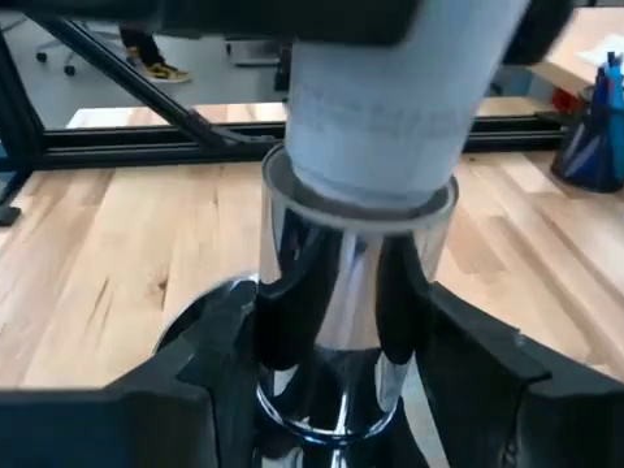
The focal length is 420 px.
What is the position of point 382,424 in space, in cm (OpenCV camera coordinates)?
(1.7, 4.7, 10.3)

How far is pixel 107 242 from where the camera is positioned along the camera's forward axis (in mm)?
400

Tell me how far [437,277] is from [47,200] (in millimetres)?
417

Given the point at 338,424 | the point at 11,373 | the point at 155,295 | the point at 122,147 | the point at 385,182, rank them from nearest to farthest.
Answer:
1. the point at 385,182
2. the point at 338,424
3. the point at 11,373
4. the point at 155,295
5. the point at 122,147

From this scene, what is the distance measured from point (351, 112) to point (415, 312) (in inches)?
1.83

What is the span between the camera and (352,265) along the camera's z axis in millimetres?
76

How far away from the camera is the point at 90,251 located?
39.0 centimetres

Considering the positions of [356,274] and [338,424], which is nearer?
[356,274]

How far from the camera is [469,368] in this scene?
7.5cm

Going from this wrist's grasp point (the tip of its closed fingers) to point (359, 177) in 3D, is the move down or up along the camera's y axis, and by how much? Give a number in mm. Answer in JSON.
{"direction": "up", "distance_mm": 27}

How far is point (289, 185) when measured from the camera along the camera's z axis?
7.6 centimetres

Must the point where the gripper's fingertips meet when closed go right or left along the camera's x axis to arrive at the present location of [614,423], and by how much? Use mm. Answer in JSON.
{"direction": "right", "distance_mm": 25}

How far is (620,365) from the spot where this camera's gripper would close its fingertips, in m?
0.31

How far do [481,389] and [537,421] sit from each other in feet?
0.05

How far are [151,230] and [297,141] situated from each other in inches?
14.94

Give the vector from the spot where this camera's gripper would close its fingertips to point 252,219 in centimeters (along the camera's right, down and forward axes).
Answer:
(-7.0, -3.4, 32.8)

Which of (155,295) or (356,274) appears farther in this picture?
(155,295)

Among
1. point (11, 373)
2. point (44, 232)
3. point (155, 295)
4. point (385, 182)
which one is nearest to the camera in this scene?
point (385, 182)

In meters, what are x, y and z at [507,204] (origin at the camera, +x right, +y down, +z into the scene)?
(0.219, -0.033, 0.474)

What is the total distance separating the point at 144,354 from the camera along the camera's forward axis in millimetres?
307

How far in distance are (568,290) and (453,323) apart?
0.35m

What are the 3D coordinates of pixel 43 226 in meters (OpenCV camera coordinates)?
(-0.274, -0.007, 0.415)

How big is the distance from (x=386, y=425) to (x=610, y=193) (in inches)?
20.67

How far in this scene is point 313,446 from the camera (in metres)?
0.10

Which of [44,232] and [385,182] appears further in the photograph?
[44,232]

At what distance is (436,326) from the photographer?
88mm

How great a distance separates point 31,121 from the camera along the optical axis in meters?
0.47
